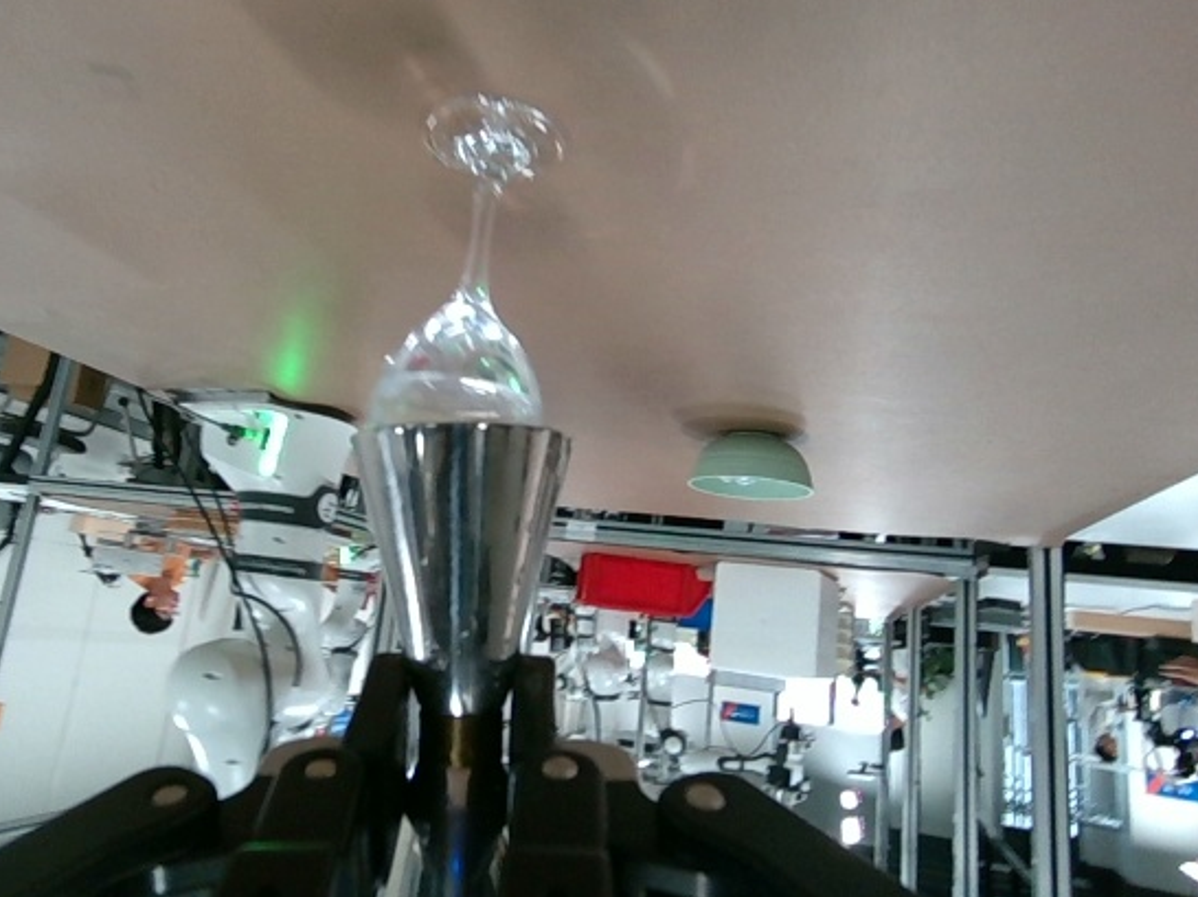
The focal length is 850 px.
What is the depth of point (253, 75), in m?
0.388
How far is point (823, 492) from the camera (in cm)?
121.3
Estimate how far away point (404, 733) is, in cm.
14.6
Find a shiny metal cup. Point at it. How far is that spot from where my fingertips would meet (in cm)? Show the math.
Where the fingertips would meet: at (460, 736), depth ≈ 16.4 cm
Shiny metal cup: at (459, 494), depth ≈ 14.1 cm
Ahead = object depth - fingertip depth = 14.1 - 16.4 = -2.3 cm
Right of the fingertips ≈ 0.1 cm
Down from the fingertips ≈ -4.9 cm
Total distance = √(ahead² + right² + down²) = √((-2.3)² + 0.1² + (-4.9)²) = 5.4 cm
